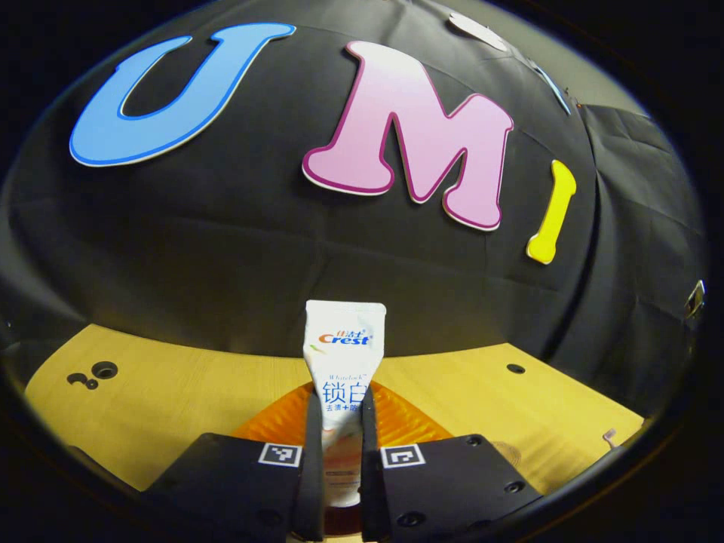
hey which is further back, the point at x=544, y=302 or the point at x=234, y=220

The point at x=544, y=302.

Give me the direct distance from the point at x=165, y=335 to the point at x=537, y=380.

I get 0.727m.

Distance from camera to the point at x=537, y=380: does it exceed 0.2m? (Y/N)

Y

